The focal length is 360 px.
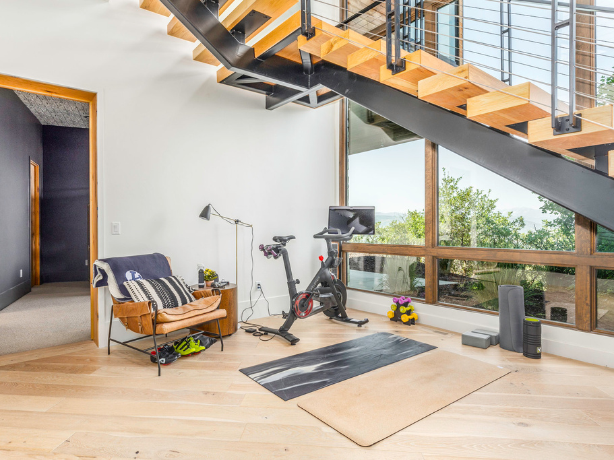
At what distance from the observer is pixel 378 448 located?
1825 mm

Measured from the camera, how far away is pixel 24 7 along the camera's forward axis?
9.72 ft

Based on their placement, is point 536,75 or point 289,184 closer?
point 536,75

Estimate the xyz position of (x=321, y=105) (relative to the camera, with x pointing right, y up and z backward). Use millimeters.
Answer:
(180, 1585, -4601)

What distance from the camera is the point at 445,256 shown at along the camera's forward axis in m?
3.94

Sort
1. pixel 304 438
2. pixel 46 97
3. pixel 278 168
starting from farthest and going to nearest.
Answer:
pixel 46 97
pixel 278 168
pixel 304 438

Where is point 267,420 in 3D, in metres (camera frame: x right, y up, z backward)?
(-0.22, -1.09, -2.08)

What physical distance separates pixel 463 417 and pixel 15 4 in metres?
4.45

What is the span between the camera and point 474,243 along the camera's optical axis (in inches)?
148

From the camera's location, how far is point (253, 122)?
4.33 meters

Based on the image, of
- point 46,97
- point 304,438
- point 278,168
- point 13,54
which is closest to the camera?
point 304,438

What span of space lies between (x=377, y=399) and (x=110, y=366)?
2069 millimetres

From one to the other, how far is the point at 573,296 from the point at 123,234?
4069mm

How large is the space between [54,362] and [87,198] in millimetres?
5255

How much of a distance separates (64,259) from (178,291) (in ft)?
17.3

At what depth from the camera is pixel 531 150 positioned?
2188 millimetres

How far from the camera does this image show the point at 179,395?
239cm

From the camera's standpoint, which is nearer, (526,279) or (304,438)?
(304,438)

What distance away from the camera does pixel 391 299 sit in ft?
14.6

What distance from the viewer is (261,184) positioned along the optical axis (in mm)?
4418

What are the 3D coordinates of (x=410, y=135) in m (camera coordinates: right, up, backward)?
(1.23, 1.13, -4.28)

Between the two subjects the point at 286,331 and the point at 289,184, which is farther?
the point at 289,184

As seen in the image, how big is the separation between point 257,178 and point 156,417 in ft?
9.37
